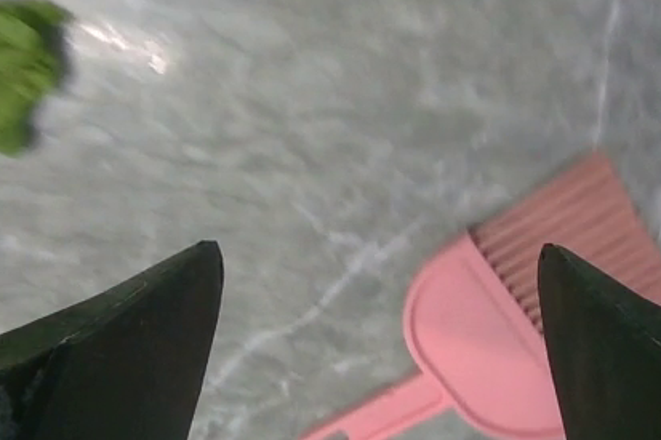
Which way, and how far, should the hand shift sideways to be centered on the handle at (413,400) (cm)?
Right: 1.2cm
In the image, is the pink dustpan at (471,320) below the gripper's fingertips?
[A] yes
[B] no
A
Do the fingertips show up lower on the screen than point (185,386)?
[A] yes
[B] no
B
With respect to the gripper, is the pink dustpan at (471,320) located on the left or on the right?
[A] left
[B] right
B
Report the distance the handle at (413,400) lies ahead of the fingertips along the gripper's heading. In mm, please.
29mm
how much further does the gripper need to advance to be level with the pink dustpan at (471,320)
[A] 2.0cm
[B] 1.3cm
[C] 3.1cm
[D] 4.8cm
D
